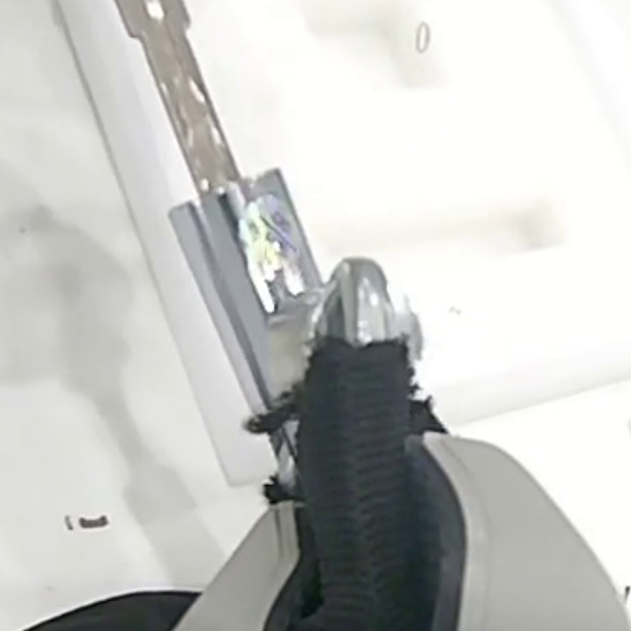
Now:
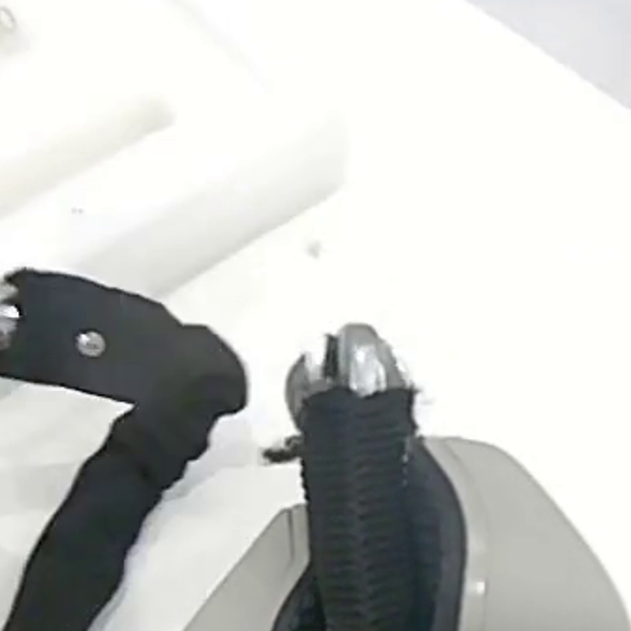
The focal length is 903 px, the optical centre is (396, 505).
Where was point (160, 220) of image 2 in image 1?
[527, 370]
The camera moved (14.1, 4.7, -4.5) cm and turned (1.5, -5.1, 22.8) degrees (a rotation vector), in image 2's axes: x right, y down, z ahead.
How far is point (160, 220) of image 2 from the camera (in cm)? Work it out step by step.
Match in image 1: (527, 370)
Lens distortion: small
Without the rotation = (527, 370) rotated by (-1.5, 5.1, -22.8) degrees = (548, 335)
Shift in x = 548 − 160 = 388 px
Pixels from centre = 548 − 396 = 152 px
Depth = (focal length × move right − pixels from centre × move ahead) / shift = (903 × 14.1 − 152 × (-4.5)) / 388 = (12732.3 − (-684)) / 388 = 13416.3 / 388 = 34.6 cm
